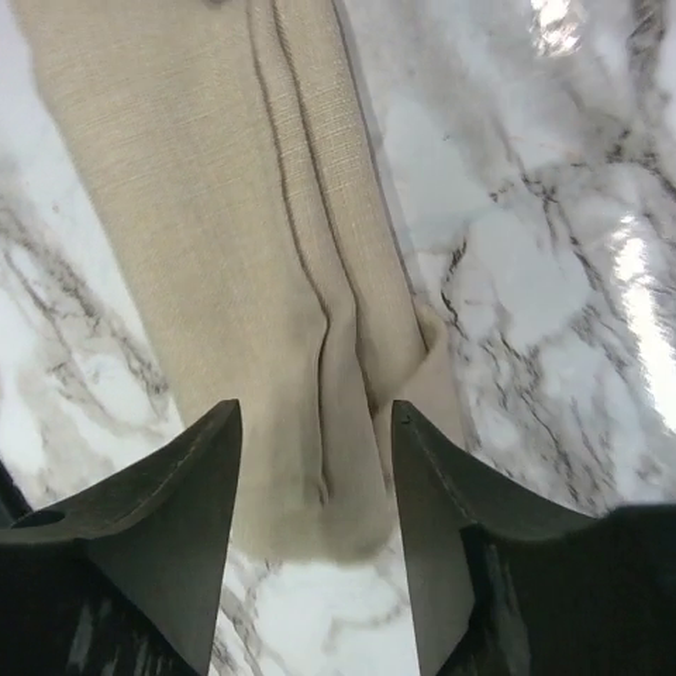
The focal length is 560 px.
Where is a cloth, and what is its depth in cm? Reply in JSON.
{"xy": [210, 120], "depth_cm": 16.2}
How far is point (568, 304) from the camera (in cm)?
16.2
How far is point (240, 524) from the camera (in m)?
0.201
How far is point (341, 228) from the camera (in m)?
0.163
